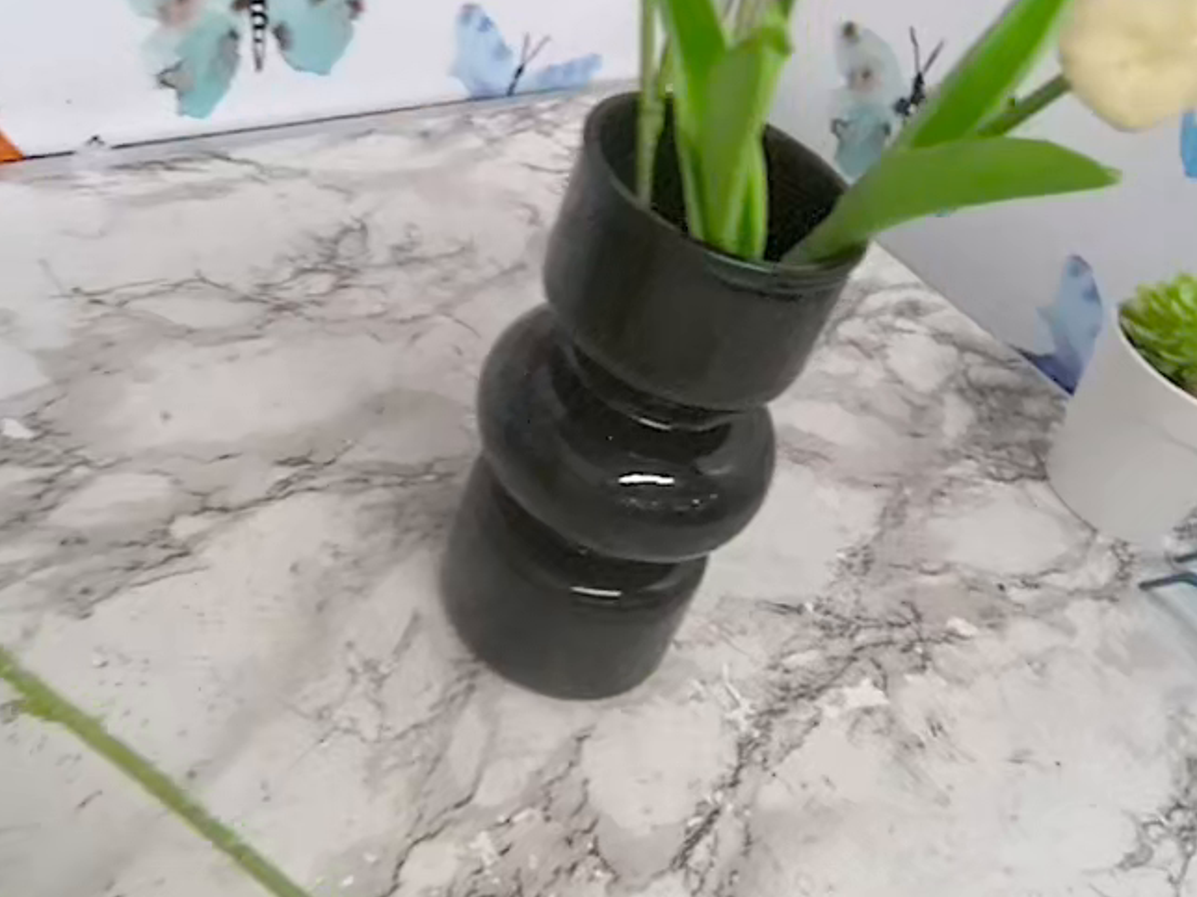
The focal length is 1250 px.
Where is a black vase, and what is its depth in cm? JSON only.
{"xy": [636, 370], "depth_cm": 36.3}
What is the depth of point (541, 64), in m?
0.81
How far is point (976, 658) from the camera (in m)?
0.53
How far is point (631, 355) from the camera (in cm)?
36.1
